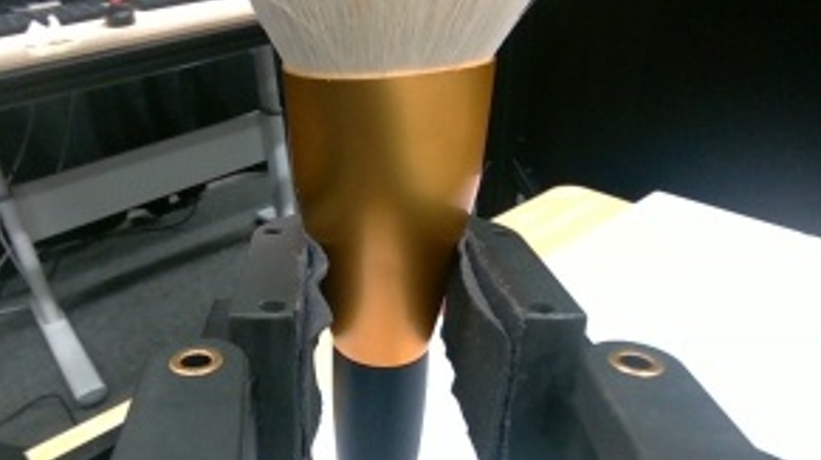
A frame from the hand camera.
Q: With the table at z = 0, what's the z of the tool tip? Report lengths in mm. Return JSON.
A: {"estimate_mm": 210}
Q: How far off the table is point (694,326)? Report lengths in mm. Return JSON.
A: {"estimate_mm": 0}
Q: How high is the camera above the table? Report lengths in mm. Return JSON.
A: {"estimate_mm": 266}
